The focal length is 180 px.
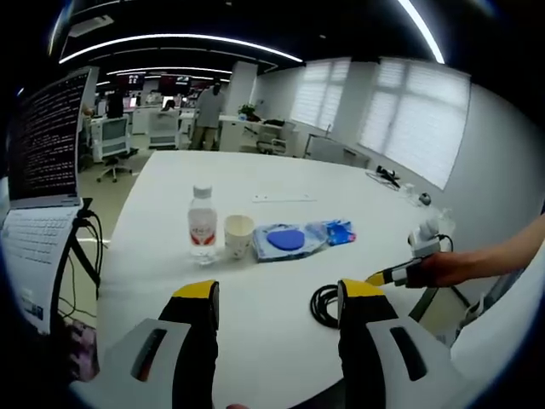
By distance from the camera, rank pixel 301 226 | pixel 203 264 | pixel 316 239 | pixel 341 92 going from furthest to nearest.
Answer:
pixel 341 92, pixel 301 226, pixel 316 239, pixel 203 264

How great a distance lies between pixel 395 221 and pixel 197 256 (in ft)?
2.957

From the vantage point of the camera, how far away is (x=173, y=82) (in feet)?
7.038

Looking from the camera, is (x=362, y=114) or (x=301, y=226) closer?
(x=301, y=226)

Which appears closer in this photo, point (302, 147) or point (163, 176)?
point (163, 176)

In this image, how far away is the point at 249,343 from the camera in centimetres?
23.4

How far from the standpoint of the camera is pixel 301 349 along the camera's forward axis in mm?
239

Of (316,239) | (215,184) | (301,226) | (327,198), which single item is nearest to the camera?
(316,239)

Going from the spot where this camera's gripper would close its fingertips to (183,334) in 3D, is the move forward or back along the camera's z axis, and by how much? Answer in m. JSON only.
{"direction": "back", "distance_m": 0.073}

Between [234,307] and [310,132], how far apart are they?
4100mm

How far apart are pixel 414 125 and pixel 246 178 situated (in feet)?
8.682

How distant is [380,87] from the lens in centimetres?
227.3

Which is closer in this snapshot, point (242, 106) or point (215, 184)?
point (215, 184)

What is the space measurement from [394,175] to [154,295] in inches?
80.23

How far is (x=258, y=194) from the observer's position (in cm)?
69.1

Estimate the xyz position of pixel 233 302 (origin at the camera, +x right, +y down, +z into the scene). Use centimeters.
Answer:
(-8.5, 18.6, 30.0)

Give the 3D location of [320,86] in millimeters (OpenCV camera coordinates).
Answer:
(975, -2709, 3470)

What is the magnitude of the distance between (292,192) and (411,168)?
2.326 metres

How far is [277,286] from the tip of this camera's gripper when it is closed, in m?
0.263

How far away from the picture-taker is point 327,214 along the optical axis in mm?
686

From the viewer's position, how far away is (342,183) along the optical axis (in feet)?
3.527

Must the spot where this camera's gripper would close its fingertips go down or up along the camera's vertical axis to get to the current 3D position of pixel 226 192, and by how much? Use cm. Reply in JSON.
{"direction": "up", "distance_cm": 9.4}

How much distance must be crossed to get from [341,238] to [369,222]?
0.235m

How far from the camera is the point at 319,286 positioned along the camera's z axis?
1.233 feet

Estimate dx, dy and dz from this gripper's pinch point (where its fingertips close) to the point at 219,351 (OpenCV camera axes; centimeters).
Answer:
(-9.3, 18.7, 8.3)

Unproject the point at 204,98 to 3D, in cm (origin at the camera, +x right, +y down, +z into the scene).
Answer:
(-107.2, -153.4, 215.7)

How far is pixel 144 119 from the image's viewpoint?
3.694 m
